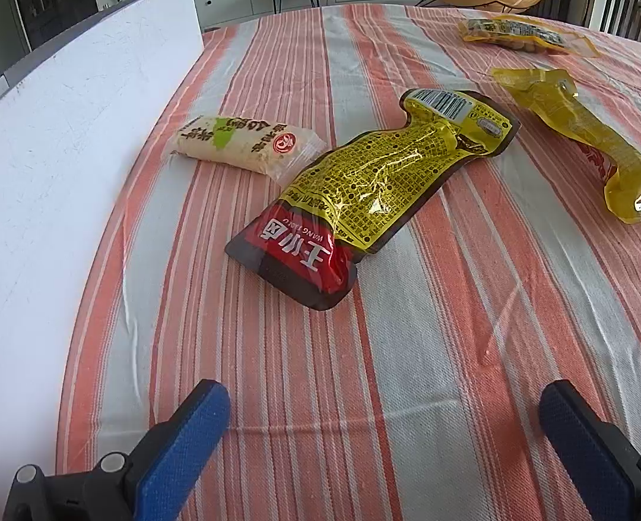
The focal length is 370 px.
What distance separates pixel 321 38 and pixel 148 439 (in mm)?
365

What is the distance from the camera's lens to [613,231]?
132mm

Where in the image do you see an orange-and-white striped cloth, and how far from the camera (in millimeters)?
(437,404), 103 millimeters

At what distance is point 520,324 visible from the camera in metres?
0.114

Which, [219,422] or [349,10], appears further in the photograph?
[349,10]

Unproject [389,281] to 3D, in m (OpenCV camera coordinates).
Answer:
(0.025, 0.008, 0.134)

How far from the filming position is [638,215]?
12.2 centimetres

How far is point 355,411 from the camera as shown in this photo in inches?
4.17

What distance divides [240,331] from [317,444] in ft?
0.161

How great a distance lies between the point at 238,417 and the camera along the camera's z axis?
11.1 centimetres

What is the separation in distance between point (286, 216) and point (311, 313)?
3.9 centimetres

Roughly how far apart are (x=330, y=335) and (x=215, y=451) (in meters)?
0.056

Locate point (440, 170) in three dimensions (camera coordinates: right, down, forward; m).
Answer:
(0.053, -0.042, 0.158)

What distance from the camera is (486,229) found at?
0.143 metres

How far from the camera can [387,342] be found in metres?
0.119

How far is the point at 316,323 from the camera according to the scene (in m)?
0.127

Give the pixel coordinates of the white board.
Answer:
[22,202]

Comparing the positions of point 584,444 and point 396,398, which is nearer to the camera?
point 584,444

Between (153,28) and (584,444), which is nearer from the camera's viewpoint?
(584,444)
